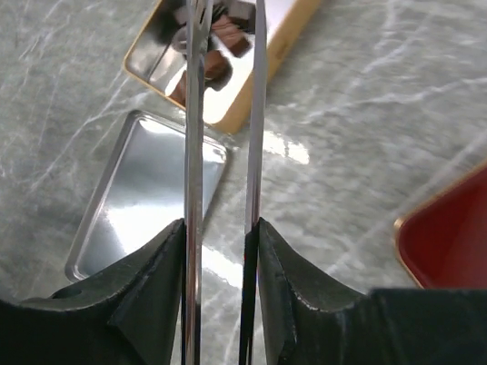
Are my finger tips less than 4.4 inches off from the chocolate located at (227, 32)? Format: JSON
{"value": false}
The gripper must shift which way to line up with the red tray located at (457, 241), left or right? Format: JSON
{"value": "right"}
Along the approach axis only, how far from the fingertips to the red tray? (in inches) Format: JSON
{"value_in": 2.7}
